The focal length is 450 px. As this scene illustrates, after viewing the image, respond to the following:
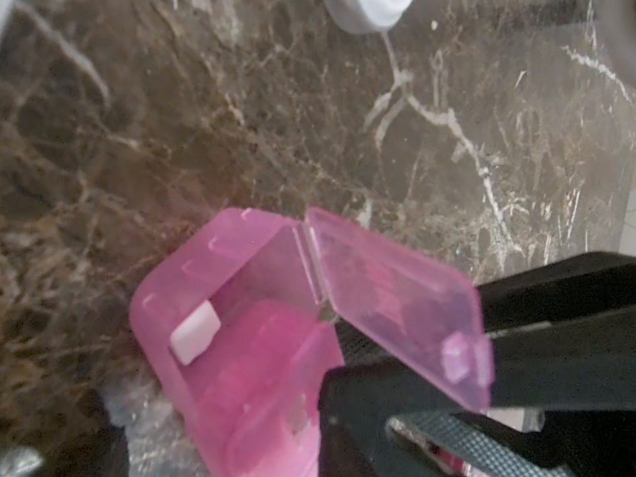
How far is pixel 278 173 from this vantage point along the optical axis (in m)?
0.12

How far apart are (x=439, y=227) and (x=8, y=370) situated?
17.3 centimetres

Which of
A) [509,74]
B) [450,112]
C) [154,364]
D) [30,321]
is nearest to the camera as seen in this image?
[30,321]

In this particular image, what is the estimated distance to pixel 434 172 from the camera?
0.20 meters

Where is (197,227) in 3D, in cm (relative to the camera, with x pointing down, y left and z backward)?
(-0.2, 2.9, -10.2)

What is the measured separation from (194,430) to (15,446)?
0.04 meters

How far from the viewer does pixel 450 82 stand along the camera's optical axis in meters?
0.20

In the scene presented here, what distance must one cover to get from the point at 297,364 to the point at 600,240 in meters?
0.47

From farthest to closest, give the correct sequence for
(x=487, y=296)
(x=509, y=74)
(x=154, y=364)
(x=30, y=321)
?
(x=509, y=74), (x=487, y=296), (x=154, y=364), (x=30, y=321)

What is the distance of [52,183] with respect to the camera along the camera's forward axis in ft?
0.24

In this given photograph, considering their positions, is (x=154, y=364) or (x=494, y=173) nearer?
(x=154, y=364)

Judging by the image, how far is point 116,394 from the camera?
92mm

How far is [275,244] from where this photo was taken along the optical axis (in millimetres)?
102

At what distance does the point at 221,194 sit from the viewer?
0.350 feet

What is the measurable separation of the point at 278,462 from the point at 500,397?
0.154 feet

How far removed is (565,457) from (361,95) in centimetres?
10.5

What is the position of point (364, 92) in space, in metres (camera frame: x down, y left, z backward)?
(-0.044, -0.014, -0.148)

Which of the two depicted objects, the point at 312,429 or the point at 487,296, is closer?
the point at 312,429

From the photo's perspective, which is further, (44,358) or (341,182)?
(341,182)

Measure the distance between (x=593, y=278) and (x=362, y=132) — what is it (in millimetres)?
70

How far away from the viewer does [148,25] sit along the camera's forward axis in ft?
0.27

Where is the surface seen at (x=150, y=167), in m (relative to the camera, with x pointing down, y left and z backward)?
(-0.014, 0.036, -0.089)

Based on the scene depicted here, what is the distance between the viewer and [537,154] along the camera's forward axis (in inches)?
11.92
